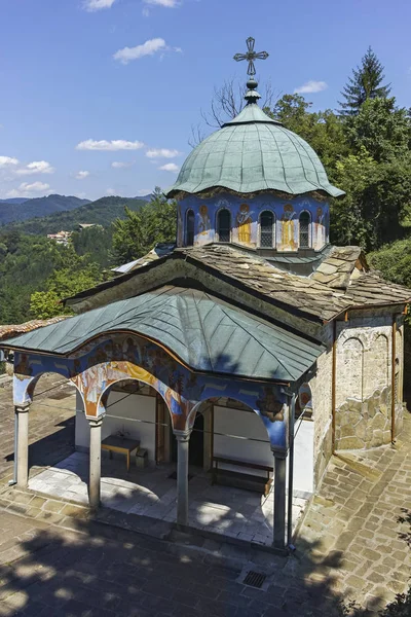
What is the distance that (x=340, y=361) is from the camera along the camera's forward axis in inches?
496

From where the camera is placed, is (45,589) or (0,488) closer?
(45,589)

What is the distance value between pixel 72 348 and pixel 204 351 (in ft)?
9.21

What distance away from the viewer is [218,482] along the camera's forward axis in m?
11.0

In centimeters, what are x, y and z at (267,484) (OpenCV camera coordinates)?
(136, 386, 1047)

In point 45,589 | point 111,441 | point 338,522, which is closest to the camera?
point 45,589

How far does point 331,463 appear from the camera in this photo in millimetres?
12203

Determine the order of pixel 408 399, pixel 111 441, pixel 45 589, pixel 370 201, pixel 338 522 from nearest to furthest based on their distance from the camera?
pixel 45 589
pixel 338 522
pixel 111 441
pixel 408 399
pixel 370 201

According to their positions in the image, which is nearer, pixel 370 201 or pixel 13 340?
pixel 13 340

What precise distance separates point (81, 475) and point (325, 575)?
19.6 ft

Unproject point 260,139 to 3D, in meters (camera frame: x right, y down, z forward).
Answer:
(1.65, -5.08, 14.36)

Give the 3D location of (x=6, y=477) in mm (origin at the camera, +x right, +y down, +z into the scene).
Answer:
(-4682, 3980, 11258)

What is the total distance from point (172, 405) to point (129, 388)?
3.76 metres

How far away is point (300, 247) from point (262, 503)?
6.97 m

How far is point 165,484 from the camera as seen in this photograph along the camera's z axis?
11008mm

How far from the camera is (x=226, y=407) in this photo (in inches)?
445

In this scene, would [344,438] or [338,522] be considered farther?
[344,438]

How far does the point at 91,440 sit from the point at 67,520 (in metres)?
1.60

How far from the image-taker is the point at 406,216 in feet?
73.3

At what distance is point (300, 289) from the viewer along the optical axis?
11.2m

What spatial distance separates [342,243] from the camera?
24078 mm

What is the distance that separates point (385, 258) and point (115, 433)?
12.9 metres

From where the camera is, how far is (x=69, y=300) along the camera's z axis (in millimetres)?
12992
